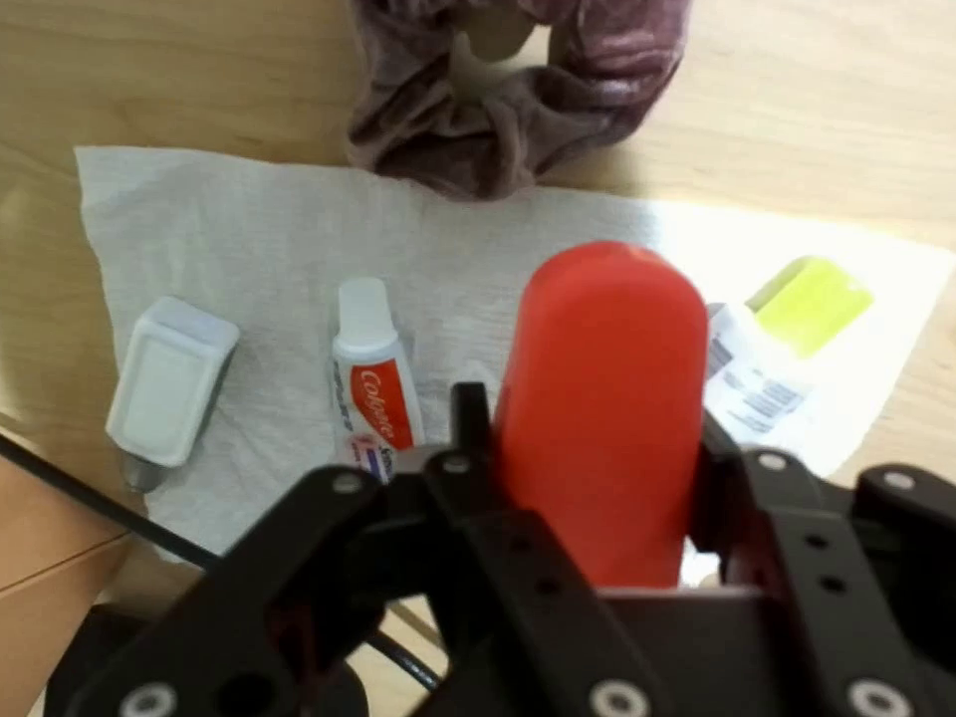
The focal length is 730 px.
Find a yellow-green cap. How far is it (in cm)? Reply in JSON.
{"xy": [812, 300], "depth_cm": 23.2}
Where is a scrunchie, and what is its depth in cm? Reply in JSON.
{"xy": [475, 147], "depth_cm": 20.9}
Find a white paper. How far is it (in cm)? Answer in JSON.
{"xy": [232, 232], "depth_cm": 24.8}
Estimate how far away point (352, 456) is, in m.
0.268
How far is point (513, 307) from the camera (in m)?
0.252
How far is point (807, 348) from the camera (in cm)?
23.2
